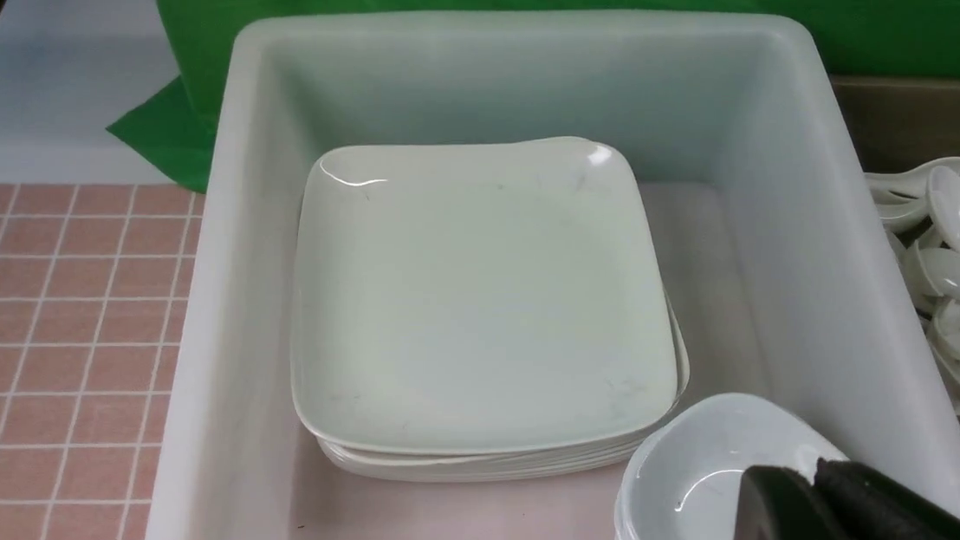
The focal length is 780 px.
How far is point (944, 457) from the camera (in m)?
0.395
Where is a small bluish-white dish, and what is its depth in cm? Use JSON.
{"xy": [688, 484], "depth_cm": 44.9}
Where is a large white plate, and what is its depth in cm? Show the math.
Pixel: (480, 296)
Endpoints: (292, 319), (669, 303)
Size in the image = sqrt((669 - 292)^2 + (319 - 303)^2) = 377 px
Physical size: about 24.6 cm
Depth = focal length * physical size / size in the image = 780 * 24.6 / 377 = 50.9 cm
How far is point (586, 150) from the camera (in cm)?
57.9
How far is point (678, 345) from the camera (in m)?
0.510
